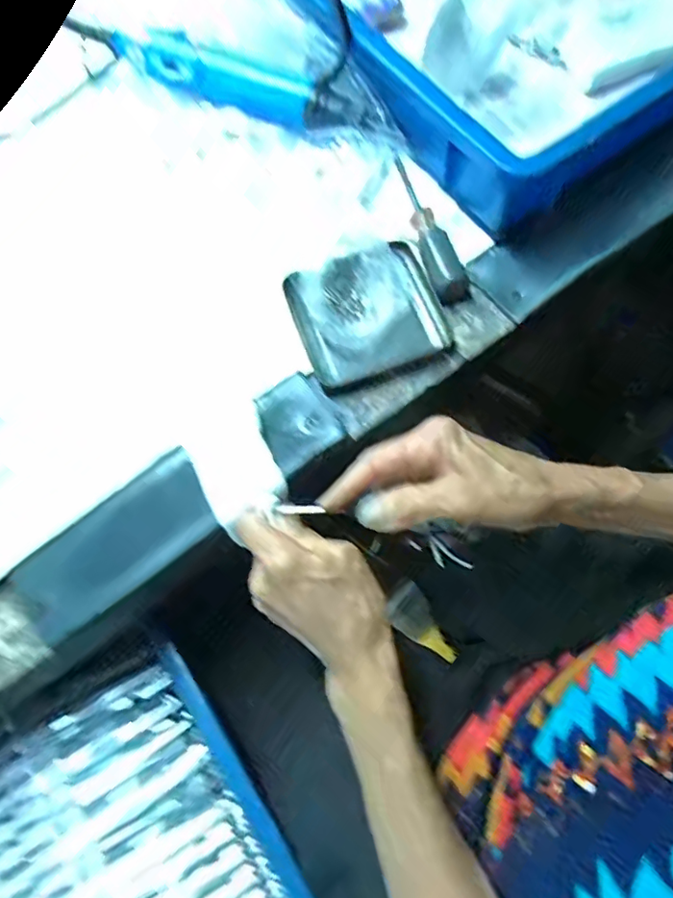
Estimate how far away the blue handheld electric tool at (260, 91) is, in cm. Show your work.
Opposite edges: (119, 59), (380, 102)
Real size across the view ≈ 20.0 cm
Size in the image = sqrt((380 - 119)^2 + (102 - 59)^2) = 265 px
Focal length ≈ 550 px
Depth = focal length * real size / size in the image = 550 * 20.0 / 265 = 41.5 cm
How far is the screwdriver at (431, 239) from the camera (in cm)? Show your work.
Opposite edges: (394, 156), (466, 300)
Real size across the view ≈ 11.5 cm
Size in the image = sqrt((466 - 394)^2 + (300 - 156)^2) = 161 px
Depth = focal length * real size / size in the image = 550 * 11.5 / 161 = 39.3 cm
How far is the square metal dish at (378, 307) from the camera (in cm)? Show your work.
Opposite edges: (301, 341), (433, 290)
Real size across the view ≈ 9.7 cm
Size in the image = sqrt((433 - 301)^2 + (341 - 290)^2) = 142 px
Depth = focal length * real size / size in the image = 550 * 9.7 / 142 = 37.6 cm
